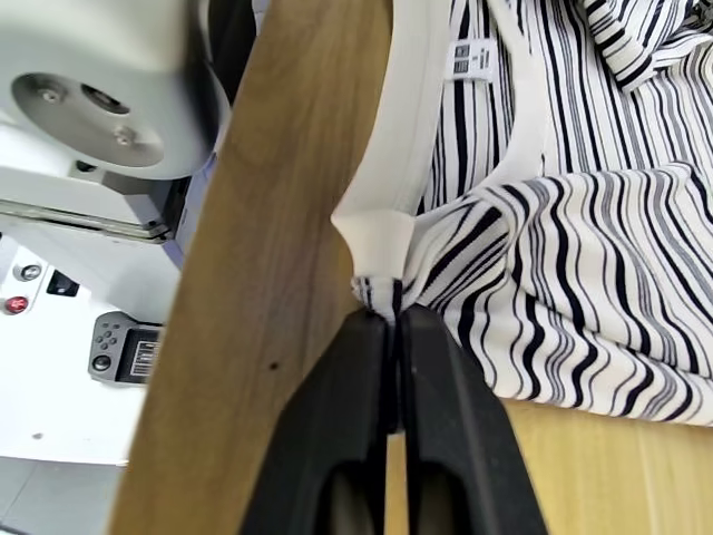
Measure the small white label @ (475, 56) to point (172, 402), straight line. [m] about 0.179 m
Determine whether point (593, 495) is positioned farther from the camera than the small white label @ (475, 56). nope
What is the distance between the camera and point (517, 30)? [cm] about 16.7 cm
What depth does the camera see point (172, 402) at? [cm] about 8.1 cm
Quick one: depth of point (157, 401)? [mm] about 80 mm
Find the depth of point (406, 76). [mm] about 133 mm
